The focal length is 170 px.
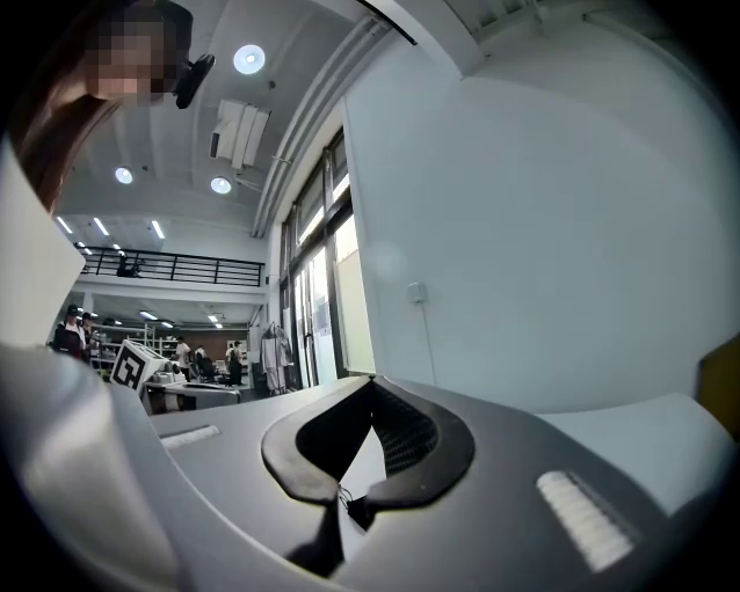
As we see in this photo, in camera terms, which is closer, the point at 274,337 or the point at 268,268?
the point at 274,337

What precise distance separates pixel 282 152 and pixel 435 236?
14.142 ft

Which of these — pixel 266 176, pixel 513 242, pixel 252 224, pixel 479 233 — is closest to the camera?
pixel 513 242

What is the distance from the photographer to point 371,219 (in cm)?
113.9

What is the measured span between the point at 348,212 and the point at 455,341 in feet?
6.51

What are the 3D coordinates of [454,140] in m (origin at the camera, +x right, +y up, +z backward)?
(0.433, 0.795, -0.656)

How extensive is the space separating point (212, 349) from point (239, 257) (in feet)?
9.93

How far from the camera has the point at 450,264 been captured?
712mm

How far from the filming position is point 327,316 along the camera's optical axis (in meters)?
2.28

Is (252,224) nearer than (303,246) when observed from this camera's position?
No

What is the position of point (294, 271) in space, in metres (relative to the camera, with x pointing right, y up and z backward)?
(-1.650, 0.523, -3.590)

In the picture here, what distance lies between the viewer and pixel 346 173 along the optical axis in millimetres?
2296

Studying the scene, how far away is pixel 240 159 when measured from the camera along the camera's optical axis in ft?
10.18

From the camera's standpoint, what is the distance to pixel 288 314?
12.519 feet

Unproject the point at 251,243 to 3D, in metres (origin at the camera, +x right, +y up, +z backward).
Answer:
(-3.785, 1.638, -4.789)

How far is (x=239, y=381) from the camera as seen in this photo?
417.6cm

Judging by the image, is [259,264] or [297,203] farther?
[259,264]

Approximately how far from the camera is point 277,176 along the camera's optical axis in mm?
3565

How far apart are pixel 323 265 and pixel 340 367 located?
1.46 metres

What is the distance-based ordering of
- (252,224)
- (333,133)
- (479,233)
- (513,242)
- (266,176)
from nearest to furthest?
(513,242) → (479,233) → (333,133) → (266,176) → (252,224)

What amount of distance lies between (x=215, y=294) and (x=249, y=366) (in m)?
2.24

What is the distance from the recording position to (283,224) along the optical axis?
4822 mm

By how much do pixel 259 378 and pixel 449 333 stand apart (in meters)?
4.57
